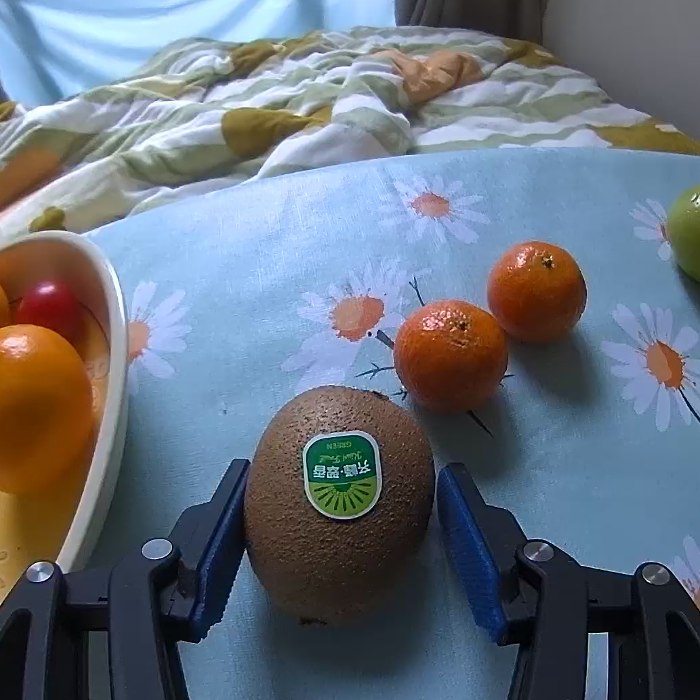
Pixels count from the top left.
In this picture, how far from the camera is the cream bowl? Reply in plain English.
Estimated at 111 mm.

What width must the gripper clear to close on the brown kiwi? Reply in plain English.
I'd estimate 46 mm.

Tell me the distance between the camera and the brown kiwi. Reply in plain English.
91 mm from the camera.

